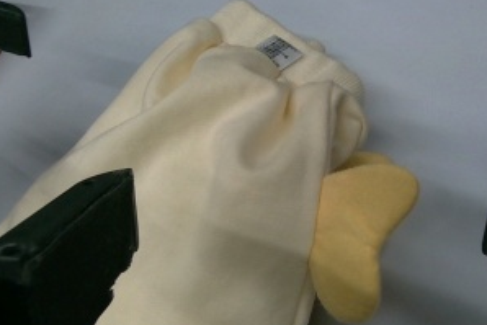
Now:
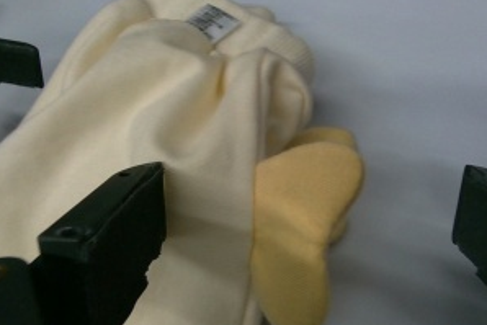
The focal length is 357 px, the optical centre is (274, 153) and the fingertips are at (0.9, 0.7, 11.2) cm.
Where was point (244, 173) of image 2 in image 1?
[313, 184]
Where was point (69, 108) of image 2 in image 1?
[162, 115]
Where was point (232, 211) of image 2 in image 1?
[299, 215]
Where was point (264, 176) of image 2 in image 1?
[330, 187]
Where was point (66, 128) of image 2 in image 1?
[156, 132]
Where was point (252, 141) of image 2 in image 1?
[322, 157]
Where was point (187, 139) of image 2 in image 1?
[263, 151]
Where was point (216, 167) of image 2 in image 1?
[289, 176]
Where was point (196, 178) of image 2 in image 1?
[270, 185]
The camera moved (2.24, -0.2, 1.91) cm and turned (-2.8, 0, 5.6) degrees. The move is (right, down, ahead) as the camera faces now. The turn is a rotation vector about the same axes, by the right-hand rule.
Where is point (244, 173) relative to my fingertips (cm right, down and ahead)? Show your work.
Same point in image 1: (313, 184)
Lens distortion: small
Corrected for the turn = (313, 184) rotated by (2.8, 0, -5.6) degrees = (315, 163)
Disparity in x = 315 - 244 = 71 px
Pixels from centre = 315 - 274 = 41 px
Depth = (focal length * move right - pixels from centre * move ahead) / disparity = (357 * 2.24 - 41 * 1.91) / 71 = (799.68 - 78.31) / 71 = 721.37 / 71 = 10.2 cm
Right of the camera = (x - centre x) * depth / focal length = (244 - 274) * 10.2 / 357 = -0.9 cm
Down from the camera = (y - centre y) * depth / focal length = (173 - 153) * 10.2 / 357 = 0.6 cm
Offset = (right, down, depth) - fingertips = (-0.9, 0.6, 10.2) - (0.9, 0.7, 11.2) = (-1.8, -0.1, -1.0) cm
Between the fingers? yes
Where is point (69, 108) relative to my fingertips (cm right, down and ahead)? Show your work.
Same point in image 1: (162, 115)
Lens distortion: small
Corrected for the turn = (162, 115) rotated by (2.8, 0, -5.6) degrees = (157, 108)
Disparity in x = 157 - 69 = 88 px
Pixels from centre = 157 - 274 = -117 px
Depth = (focal length * move right - pixels from centre * move ahead) / disparity = (357 * 2.24 - (-117) * 1.91) / 88 = (799.68 - (-223.47)) / 88 = 1023.15 / 88 = 11.6 cm
Right of the camera = (x - centre x) * depth / focal length = (69 - 274) * 11.6 / 357 = -6.7 cm
Down from the camera = (y - centre y) * depth / focal length = (108 - 153) * 11.6 / 357 = -1.5 cm
Offset = (right, down, depth) - fingertips = (-6.7, -1.5, 11.6) - (0.9, 0.7, 11.2) = (-7.6, -2.2, 0.4) cm
Between the fingers? no
